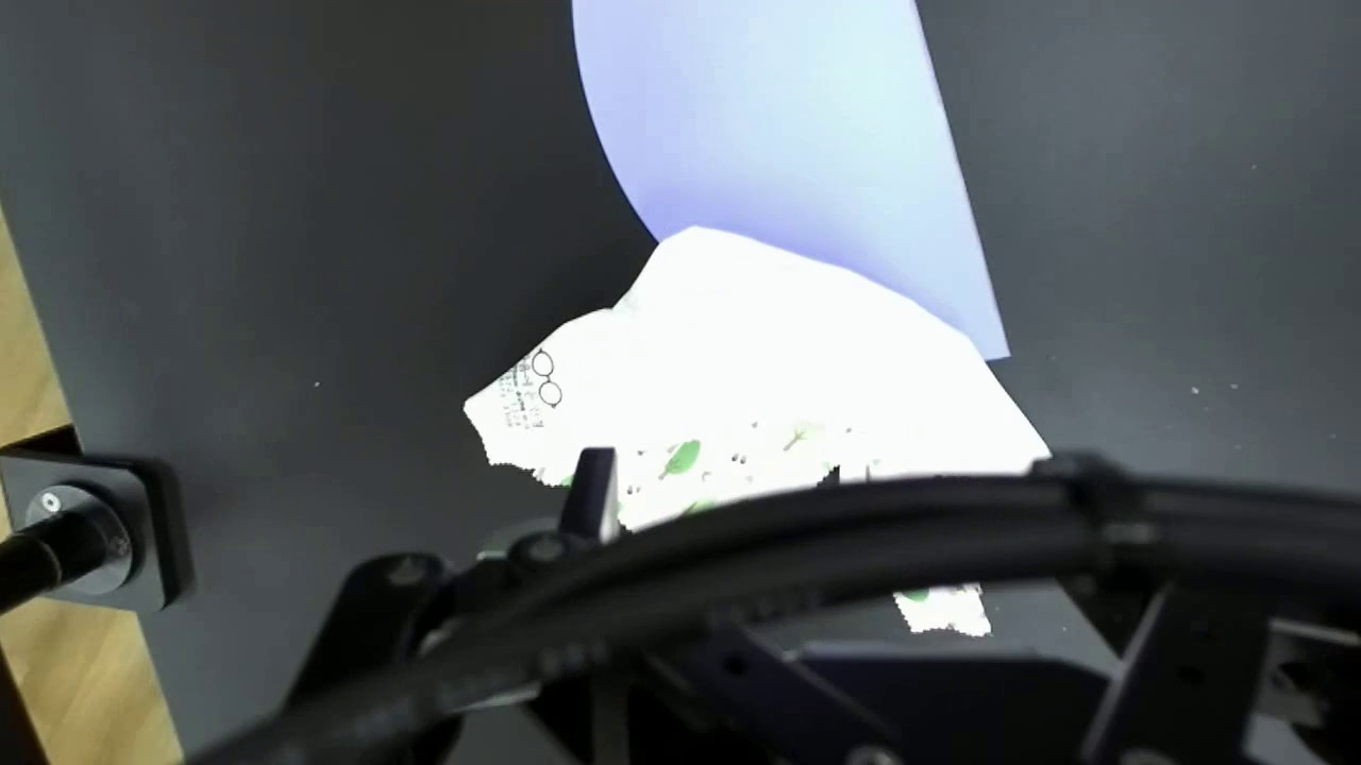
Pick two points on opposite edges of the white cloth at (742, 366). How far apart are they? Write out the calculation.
Real size: about 20.3 cm
Opposite edges: (464, 407), (962, 335)
Apparent size = sqrt((962 - 464)^2 + (407 - 335)^2) = 503 px
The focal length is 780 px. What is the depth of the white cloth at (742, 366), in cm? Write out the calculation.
Distance = focal length * real size / apparent size = 780 * 20.3 / 503 = 31.5 cm
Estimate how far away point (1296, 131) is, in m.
0.262
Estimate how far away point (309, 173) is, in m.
0.315
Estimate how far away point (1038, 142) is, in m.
0.274
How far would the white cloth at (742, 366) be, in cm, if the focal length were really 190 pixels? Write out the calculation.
Distance = focal length * real size / apparent size = 190 * 20.3 / 503 = 7.7 cm
